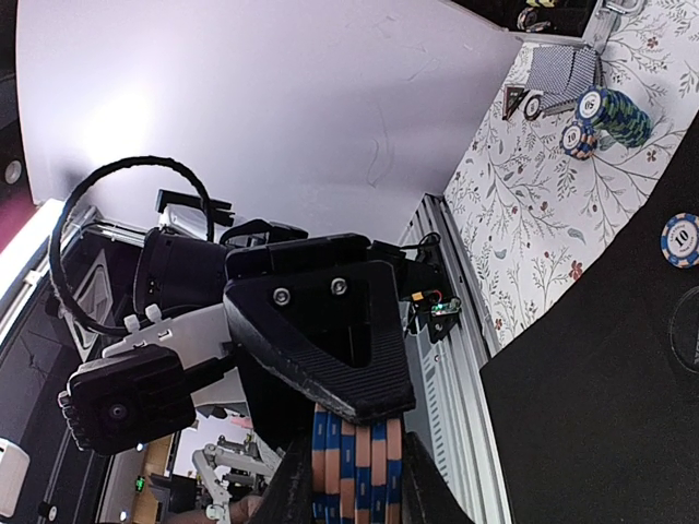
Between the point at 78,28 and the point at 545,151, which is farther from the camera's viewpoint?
the point at 78,28

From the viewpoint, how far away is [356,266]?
5.49 inches

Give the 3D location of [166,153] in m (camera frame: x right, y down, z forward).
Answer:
(-0.374, -0.215, 0.669)

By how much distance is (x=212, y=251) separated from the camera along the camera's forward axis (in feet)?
0.71

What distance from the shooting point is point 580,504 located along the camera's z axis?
0.728 feet

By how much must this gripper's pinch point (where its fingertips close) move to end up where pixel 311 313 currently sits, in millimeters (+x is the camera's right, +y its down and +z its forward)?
(-15, -33, 37)

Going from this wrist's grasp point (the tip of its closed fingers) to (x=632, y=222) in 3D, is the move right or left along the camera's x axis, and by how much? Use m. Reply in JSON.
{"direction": "right", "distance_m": 0.239}

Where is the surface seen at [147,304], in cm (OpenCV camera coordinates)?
(-12.1, 2.6, 19.8)

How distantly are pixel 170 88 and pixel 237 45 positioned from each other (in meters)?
0.15

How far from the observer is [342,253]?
0.518 feet

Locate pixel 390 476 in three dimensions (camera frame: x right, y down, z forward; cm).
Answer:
(0.8, 4.7, 7.1)

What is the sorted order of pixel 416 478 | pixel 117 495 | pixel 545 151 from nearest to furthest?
pixel 416 478 → pixel 545 151 → pixel 117 495

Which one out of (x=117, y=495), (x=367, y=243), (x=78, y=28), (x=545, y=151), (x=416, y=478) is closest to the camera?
(x=416, y=478)

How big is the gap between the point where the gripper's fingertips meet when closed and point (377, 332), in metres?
0.03

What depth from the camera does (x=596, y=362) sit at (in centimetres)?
26.3

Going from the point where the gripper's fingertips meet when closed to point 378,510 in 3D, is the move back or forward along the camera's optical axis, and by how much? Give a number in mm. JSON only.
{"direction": "back", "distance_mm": 31}

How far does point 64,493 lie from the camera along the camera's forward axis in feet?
8.24

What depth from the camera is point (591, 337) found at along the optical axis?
10.87 inches

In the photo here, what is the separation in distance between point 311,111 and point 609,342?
577mm

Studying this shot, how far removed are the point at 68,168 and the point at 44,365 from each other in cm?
342.3

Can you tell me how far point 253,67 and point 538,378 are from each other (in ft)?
2.04

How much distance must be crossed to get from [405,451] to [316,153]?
2.156ft

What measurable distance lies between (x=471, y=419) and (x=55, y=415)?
13.719 feet

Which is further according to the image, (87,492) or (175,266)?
(87,492)

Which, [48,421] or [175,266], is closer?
[175,266]

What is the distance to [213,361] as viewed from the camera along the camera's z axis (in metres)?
0.15

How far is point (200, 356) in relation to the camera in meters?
0.15
